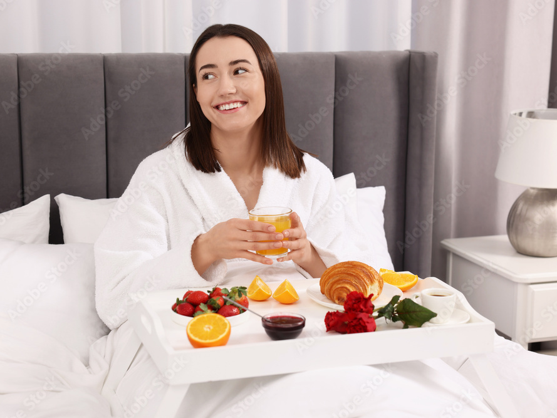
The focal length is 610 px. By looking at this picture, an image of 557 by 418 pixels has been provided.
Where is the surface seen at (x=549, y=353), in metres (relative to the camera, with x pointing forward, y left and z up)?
(2.55, -1.14, -0.61)

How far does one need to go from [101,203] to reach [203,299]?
837mm

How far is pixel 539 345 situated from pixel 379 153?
3.77ft

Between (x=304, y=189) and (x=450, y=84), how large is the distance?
3.27 feet

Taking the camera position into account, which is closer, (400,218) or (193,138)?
(193,138)

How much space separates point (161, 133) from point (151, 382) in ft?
3.46

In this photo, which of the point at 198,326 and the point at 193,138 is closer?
the point at 198,326

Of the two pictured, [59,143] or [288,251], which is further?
[59,143]

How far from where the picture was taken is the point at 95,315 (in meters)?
1.73

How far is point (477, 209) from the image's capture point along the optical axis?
105 inches

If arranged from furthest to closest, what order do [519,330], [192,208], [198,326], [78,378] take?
[519,330]
[192,208]
[78,378]
[198,326]

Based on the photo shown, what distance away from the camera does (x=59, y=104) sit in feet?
6.65

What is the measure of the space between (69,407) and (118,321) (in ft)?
1.10

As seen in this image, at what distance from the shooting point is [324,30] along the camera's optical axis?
96.4 inches

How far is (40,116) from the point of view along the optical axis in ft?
6.61

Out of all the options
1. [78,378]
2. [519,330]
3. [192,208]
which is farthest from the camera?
[519,330]

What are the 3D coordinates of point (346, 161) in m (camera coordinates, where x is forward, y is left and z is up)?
(2.33, -0.26, 0.18)

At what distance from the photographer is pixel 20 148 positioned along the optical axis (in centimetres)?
204

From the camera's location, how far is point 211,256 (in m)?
1.57

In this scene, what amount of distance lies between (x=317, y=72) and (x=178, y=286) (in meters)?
1.05

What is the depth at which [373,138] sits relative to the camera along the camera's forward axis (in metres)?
2.33

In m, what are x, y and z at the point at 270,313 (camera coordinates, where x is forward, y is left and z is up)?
(1.30, 0.02, -0.22)

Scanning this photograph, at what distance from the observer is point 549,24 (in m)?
2.50
